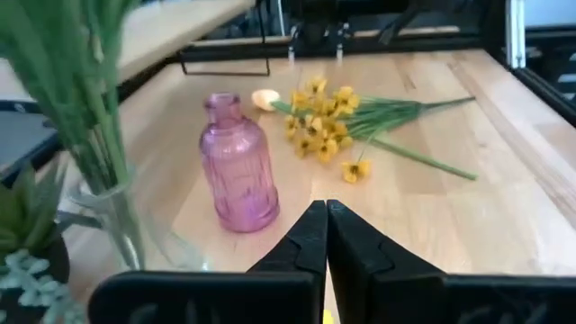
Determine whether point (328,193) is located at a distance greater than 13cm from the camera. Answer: Yes
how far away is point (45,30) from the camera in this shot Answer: ~12.5cm
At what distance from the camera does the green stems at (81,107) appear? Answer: ~14.1cm
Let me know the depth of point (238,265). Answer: ~25.8cm
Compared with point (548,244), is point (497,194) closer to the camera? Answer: No
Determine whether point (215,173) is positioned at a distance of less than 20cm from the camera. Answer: No
